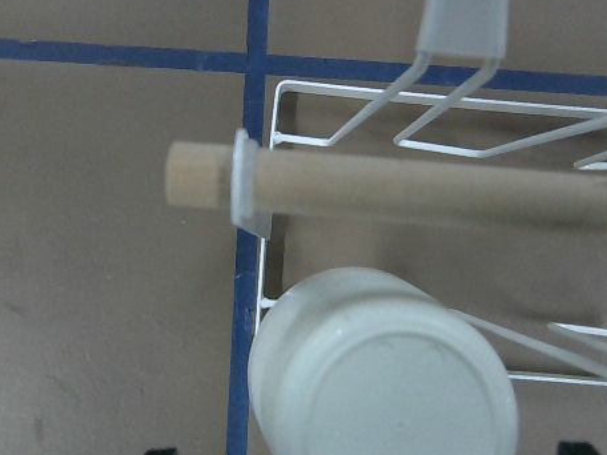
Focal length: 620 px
<question>Pick the farther one: point (390, 57) or point (304, 188).</question>
<answer>point (390, 57)</answer>
<question>Say the depth of the IKEA cup at (390, 443). (Unit: millimetres) No need to be exact. Write numbers in words.</question>
<answer>one hundred thirty-seven millimetres</answer>
<question>In terms of distance from the camera, does point (384, 450) exceed point (202, 273)? Reply YES or NO.</question>
<answer>NO</answer>
